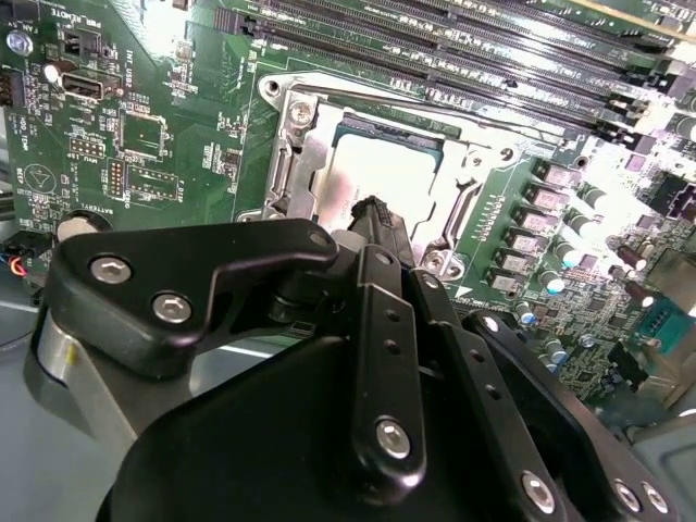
Prompt: From where this photo was taken, how far away is the cpu at (x=375, y=179)? Give it in cm. No need to be exact.
Response: 17 centimeters

Prompt: From this vantage point, how far off is the surface at (x=534, y=168)? Give it in cm. No need to be exact.
Response: 18 centimeters

Prompt: Find the distance between the surface at (x=646, y=159) and the cpu at (x=375, y=179). Give it in cm. No need to be exact.
Response: 11 centimeters

Prompt: Not the pixel distance, the real one: how far is the surface at (x=413, y=431) from the surface at (x=534, y=168)? Give it in cm. No need to be exact.
Response: 14 centimeters

